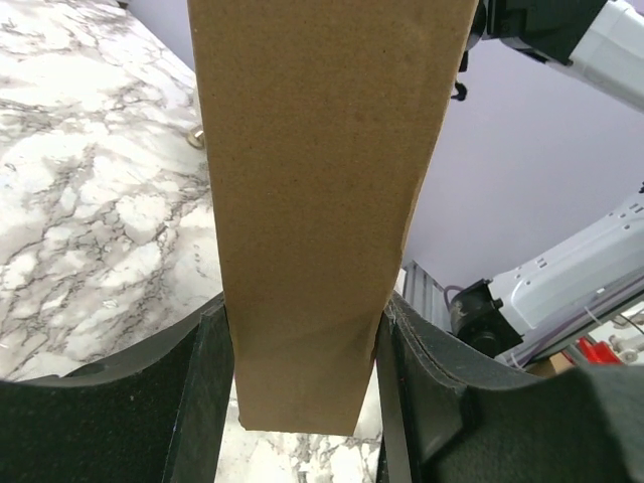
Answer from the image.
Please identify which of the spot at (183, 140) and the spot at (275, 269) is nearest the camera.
Of the spot at (183, 140) and the spot at (275, 269), the lower depth value goes to the spot at (275, 269).

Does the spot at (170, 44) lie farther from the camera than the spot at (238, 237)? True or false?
true

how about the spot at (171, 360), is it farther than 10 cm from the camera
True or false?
false

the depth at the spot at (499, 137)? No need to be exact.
The spot at (499, 137) is at a depth of 67 cm.

